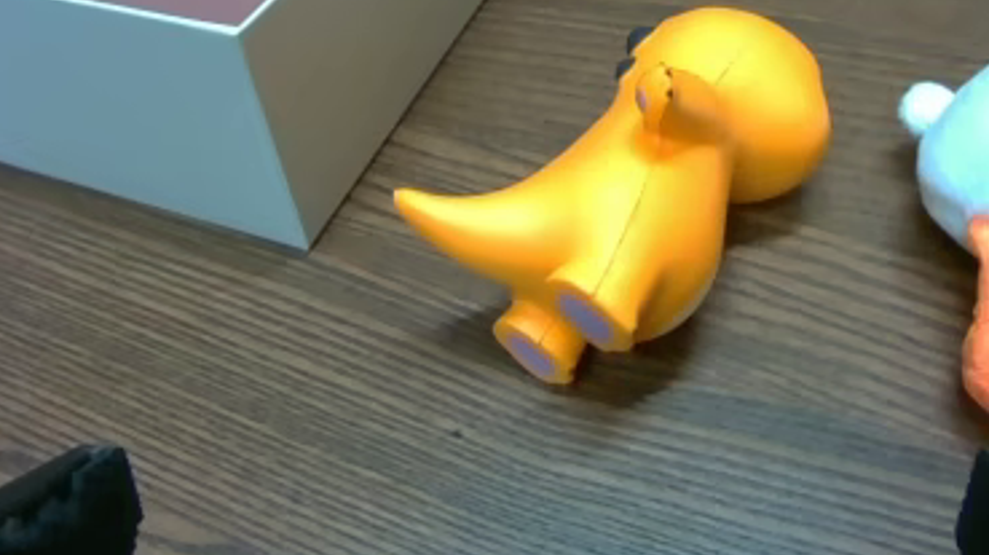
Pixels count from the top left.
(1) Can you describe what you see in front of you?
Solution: An orange-yellow dinosaur toy lies on a dark wood-grain surface, with a grey box at the upper left, part of a light blue and orange object at the right edge, and dark gripper tips in the lower corners.
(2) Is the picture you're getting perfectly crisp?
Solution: No, it's a little soft and blurry, though the main objects are still clear.
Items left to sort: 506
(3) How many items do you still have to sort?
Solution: I have 506 items left to sort.
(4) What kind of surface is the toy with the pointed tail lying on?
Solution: A dark wood-grain surface
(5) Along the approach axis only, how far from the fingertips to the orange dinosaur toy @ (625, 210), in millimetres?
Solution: ~136 mm
